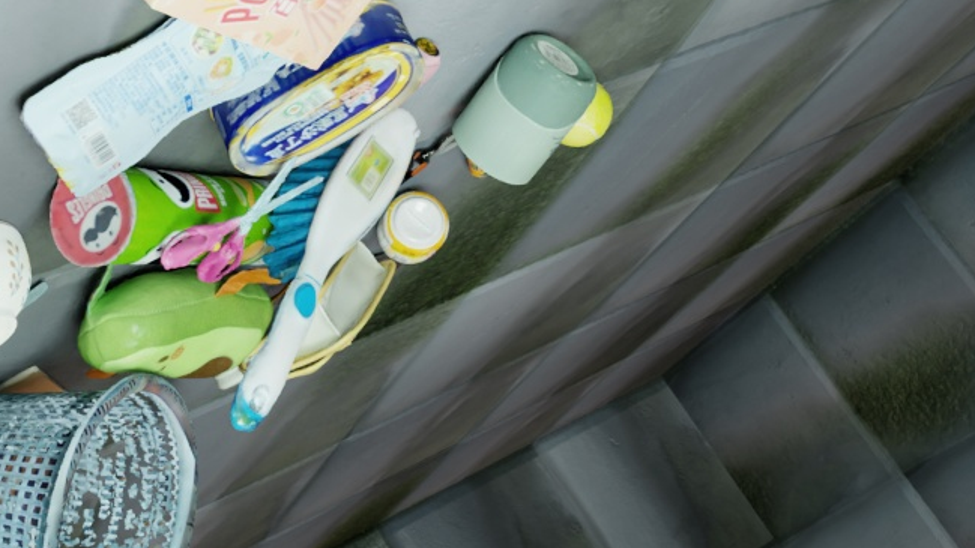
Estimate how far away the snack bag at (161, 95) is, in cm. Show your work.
Edge pixels: (56, 174), (260, 49)
True size across the line of sight ≈ 14.6 cm
Size in the image = √((260 - 56)² + (174 - 49)²) = 239 px
Focal length ≈ 1380 px
Distance = focal length · true size / size in the image = 1380 · 14.6 / 239 = 84.3 cm
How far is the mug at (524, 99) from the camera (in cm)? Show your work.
Edge pixels: (571, 47), (480, 173)
True size across the line of sight ≈ 13.1 cm
Size in the image = √((571 - 480)² + (173 - 47)²) = 155 px
Distance = focal length · true size / size in the image = 1380 · 13.1 / 155 = 116.6 cm
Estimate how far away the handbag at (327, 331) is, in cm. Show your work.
Edge pixels: (221, 389), (370, 251)
True size across the line of sight ≈ 19.0 cm
Size in the image = √((370 - 221)² + (389 - 251)²) = 203 px
Distance = focal length · true size / size in the image = 1380 · 19.0 / 203 = 129.2 cm
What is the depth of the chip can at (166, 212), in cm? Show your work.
Edge pixels: (49, 226), (266, 182)
True size across the line of sight ≈ 16.1 cm
Size in the image = √((266 - 49)² + (226 - 182)²) = 221 px
Distance = focal length · true size / size in the image = 1380 · 16.1 / 221 = 100.5 cm
